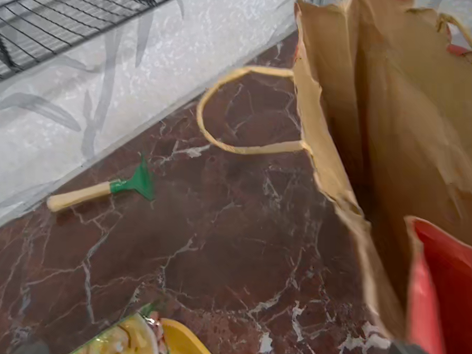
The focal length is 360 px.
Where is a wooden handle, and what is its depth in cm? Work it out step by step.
Pixel: (57, 201)
Endpoints: (47, 205), (110, 189)
Apparent size = sqrt((110 - 47)**2 + (205 - 189)**2) = 65 px
Actual size ~ 8.9 cm
Depth = focal length * actual size / apparent size = 360 * 8.9 / 65 = 49.3 cm
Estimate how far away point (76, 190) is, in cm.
54.5
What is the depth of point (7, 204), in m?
0.54
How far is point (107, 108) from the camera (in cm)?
59.4
